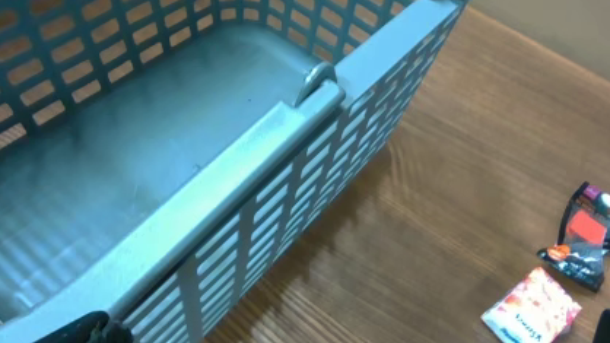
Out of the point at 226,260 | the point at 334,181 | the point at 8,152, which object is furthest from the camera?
the point at 8,152

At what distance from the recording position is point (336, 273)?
42.3 cm

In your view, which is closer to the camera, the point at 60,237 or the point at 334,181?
the point at 334,181

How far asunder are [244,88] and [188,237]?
0.395 metres

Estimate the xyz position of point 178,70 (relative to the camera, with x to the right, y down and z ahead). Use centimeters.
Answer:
(-13.1, -10.6, 51.4)

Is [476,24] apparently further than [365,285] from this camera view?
Yes

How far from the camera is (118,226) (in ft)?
1.357

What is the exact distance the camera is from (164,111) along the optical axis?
48.3 centimetres

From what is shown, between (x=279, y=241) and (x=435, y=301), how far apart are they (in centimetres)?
17.3

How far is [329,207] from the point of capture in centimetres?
46.1

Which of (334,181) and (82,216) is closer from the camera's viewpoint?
(334,181)

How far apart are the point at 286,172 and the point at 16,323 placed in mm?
129

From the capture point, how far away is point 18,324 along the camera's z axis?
0.375 ft

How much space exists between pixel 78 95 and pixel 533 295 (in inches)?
17.88

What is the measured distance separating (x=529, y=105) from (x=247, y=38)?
1.165ft

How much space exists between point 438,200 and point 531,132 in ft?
0.563

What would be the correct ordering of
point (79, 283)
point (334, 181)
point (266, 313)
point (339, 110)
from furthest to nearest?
point (266, 313) > point (334, 181) > point (339, 110) > point (79, 283)

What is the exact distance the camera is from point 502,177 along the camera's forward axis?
50.3 centimetres

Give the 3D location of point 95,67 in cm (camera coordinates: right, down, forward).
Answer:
(-19.1, -9.6, 45.8)

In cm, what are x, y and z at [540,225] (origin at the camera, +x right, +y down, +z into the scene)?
(24.7, 5.7, 47.2)

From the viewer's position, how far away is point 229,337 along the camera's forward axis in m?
0.385

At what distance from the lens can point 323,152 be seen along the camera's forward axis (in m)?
0.261

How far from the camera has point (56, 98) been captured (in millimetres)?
445
